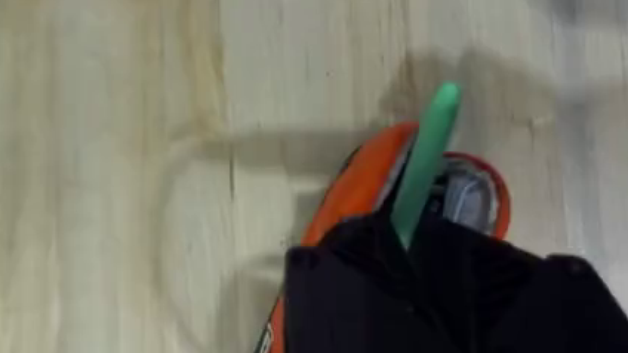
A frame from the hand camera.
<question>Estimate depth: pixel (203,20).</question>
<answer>40.0 centimeters.</answer>
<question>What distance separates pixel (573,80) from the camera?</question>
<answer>38.2 centimeters.</answer>
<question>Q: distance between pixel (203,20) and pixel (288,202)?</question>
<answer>15.0 centimeters.</answer>
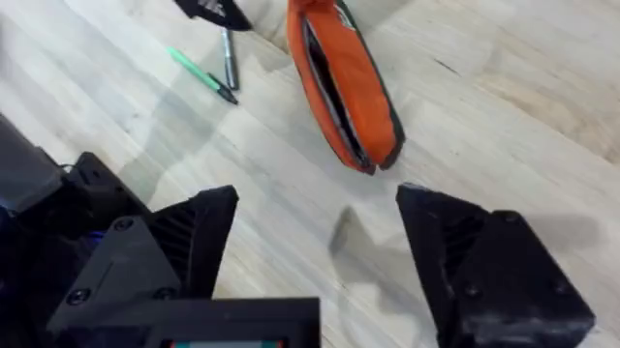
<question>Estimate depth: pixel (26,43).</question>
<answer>61.3 centimeters.</answer>
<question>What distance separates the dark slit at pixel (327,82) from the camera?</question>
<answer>34.2 centimeters.</answer>
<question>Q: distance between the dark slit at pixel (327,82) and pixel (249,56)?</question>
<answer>18.5 centimeters.</answer>
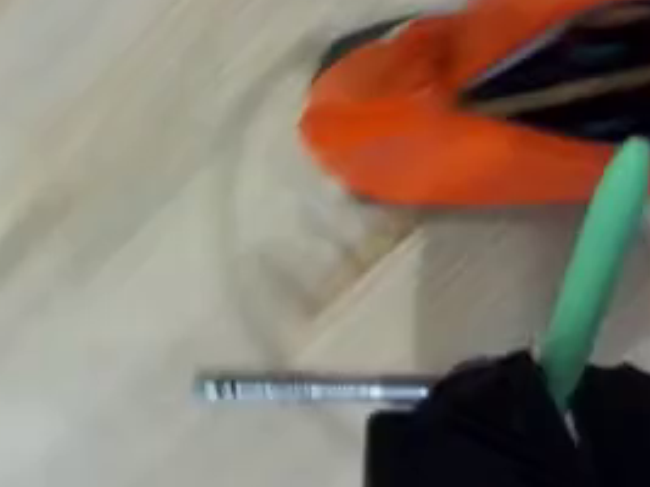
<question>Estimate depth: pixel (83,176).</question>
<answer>45.5 centimeters.</answer>
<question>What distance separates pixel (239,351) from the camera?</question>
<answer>45.3 centimeters.</answer>
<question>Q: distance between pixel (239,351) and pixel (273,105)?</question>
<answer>12.4 centimeters.</answer>
